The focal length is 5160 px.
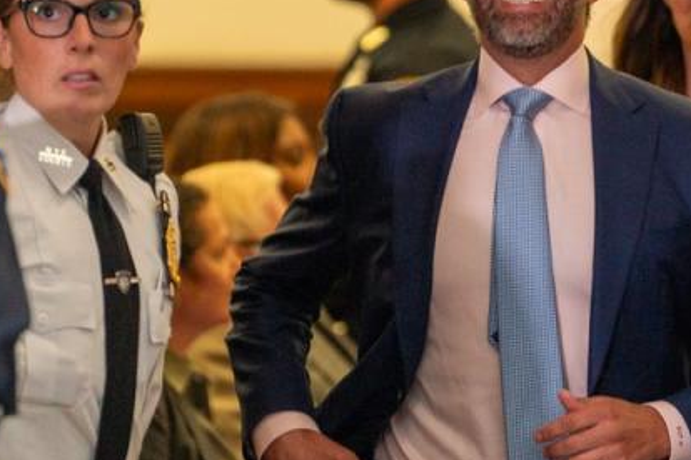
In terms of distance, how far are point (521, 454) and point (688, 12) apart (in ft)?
6.62

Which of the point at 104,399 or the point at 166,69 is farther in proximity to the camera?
the point at 166,69

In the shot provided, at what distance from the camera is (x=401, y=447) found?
7096 millimetres

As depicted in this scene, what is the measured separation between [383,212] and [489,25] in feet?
1.03

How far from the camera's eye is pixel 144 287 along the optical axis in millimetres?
6748

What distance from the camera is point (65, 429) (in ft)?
21.2

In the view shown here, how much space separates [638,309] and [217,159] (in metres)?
5.40

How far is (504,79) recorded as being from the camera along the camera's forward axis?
708 centimetres

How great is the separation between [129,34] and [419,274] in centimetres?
51

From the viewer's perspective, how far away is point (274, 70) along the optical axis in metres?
16.0

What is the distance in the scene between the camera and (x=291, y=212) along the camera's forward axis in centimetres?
739

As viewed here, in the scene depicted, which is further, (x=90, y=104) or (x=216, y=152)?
(x=216, y=152)

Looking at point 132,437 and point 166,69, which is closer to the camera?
point 132,437

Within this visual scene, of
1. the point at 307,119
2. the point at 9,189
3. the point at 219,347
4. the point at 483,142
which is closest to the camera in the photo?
the point at 9,189

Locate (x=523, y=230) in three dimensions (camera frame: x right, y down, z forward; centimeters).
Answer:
(24, 0, 691)

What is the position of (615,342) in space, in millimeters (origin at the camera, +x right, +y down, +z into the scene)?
(361, 151, 6902)

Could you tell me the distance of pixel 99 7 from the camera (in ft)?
22.3

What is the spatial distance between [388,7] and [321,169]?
4845 mm

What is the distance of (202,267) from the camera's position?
10598 millimetres

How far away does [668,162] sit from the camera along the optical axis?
6988 mm

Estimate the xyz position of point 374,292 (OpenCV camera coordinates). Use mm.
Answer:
(40, 86, 7114)

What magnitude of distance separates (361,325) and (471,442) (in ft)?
1.10

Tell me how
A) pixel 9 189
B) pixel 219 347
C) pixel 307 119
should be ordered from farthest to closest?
pixel 307 119
pixel 219 347
pixel 9 189
